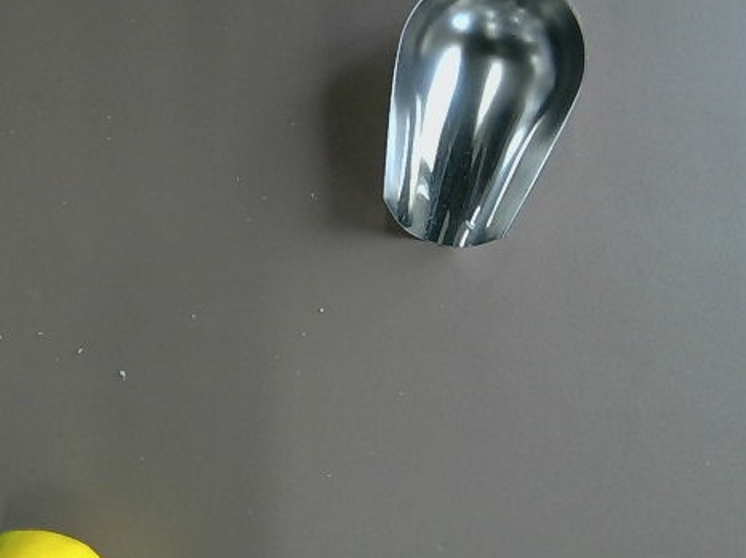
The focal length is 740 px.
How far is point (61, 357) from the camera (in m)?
0.404
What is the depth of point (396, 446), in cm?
39.3
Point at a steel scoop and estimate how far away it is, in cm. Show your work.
Position in the image: (484, 123)
Endpoints: (413, 8), (582, 36)
Size in pixels = sqrt((582 - 413)^2 + (36 - 8)^2) = 171 px
Real size: about 8.7 cm
Depth = focal length * real size / size in pixels = 740 * 8.7 / 171 = 37.6 cm
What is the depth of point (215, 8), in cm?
43.2
